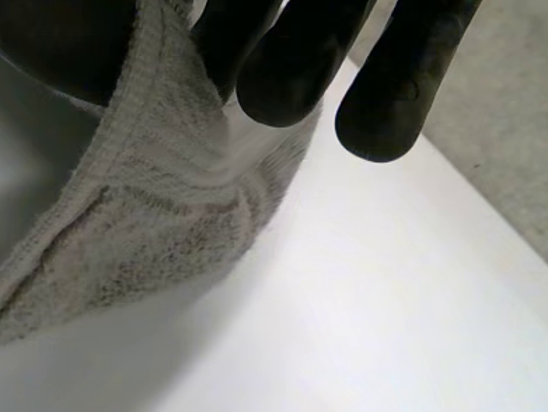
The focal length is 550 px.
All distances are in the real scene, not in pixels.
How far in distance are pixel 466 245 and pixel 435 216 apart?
3.7cm

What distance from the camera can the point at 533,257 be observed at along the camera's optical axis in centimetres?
61.9

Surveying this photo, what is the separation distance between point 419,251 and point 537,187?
0.26m

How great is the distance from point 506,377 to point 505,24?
0.36 m

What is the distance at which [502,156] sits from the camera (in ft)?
2.05

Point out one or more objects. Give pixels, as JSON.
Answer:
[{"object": "towel", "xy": [142, 210]}]

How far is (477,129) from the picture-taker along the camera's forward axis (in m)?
0.63

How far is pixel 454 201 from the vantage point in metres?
0.57

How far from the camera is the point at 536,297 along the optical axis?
54.7 cm

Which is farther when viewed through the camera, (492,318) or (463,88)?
(463,88)

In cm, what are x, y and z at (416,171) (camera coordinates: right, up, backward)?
(13.6, 3.4, -55.2)

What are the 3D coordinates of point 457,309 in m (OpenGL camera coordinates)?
(0.129, -0.072, -0.415)

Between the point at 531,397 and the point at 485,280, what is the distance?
10.5 cm

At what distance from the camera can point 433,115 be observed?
637 mm

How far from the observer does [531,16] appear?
1.880 feet

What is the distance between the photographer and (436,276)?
1.400 ft
